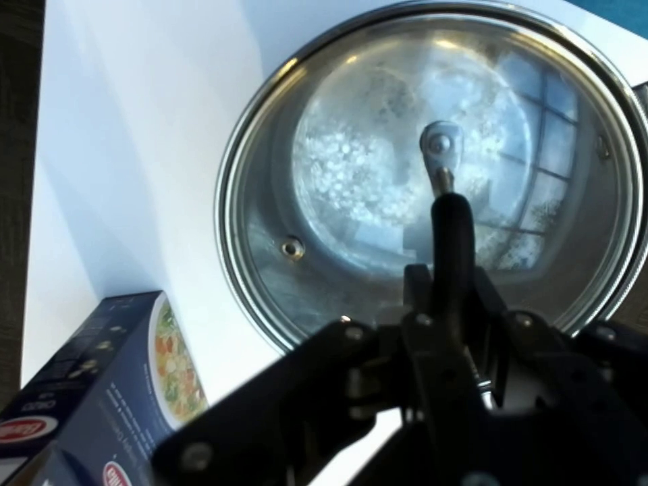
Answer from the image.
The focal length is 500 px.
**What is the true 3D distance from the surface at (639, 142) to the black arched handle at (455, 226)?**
Approx. 9 centimeters

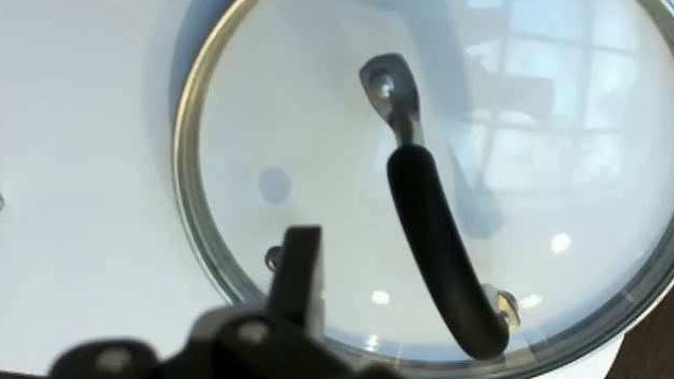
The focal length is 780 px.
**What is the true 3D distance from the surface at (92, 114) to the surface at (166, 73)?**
Approx. 3 centimeters

